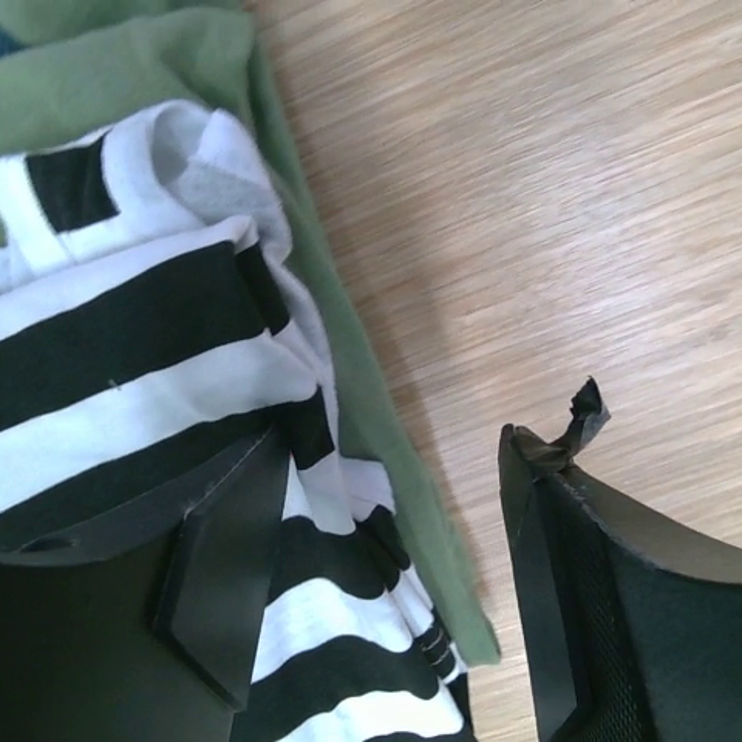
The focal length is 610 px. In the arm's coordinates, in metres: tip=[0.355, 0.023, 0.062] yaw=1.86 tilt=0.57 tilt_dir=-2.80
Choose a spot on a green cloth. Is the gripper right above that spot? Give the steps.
Green cloth: at (45, 96)
Spot straight below the gripper: (400, 378)
Gap right in the picture ≈ -0.079 m
Gap up in the picture ≈ 0.080 m
Picture right, in the arm's axes = (cos(yaw), sin(yaw)) = (cos(1.86), sin(1.86)) = (-0.285, 0.958)
Picture up, in the arm's axes = (-sin(yaw), cos(yaw)) = (-0.958, -0.285)
Move = gap right × picture right + gap up × picture up = -0.079 × (-0.285, 0.958) + 0.080 × (-0.958, -0.285) = (-0.054, -0.098) m
Goal = tip + move = (0.355, 0.023) + (-0.054, -0.098) = (0.301, -0.075) m
Distance to move = √((-0.054)² + (-0.098)²) = 0.112 m
Lined up (within 0.02 m)? 0.112 ≥ 0.02, so no
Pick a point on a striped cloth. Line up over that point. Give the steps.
Striped cloth: at (65, 394)
Spot straight below the gripper: (400, 378)
Gap right in the picture ≈ -0.071 m
Gap up in the picture ≈ 0.017 m (measured parallel to the ground, though from here the point appears below the landing spot)
Picture right, in the arm's axes = (cos(yaw), sin(yaw)) = (cos(1.86), sin(1.86)) = (-0.285, 0.958)
Picture up, in the arm's axes = (-sin(yaw), cos(yaw)) = (-0.958, -0.285)
Move = gap right × picture right + gap up × picture up = -0.071 × (-0.285, 0.958) + 0.017 × (-0.958, -0.285) = (0.004, -0.073) m
Goal = tip + move = (0.355, 0.023) + (0.004, -0.073) = (0.359, -0.050) m
Distance to move = √(0.004² + (-0.073)²) = 0.073 m
Lined up before moving (within 0.02 m)? 0.073 ≥ 0.02, so no
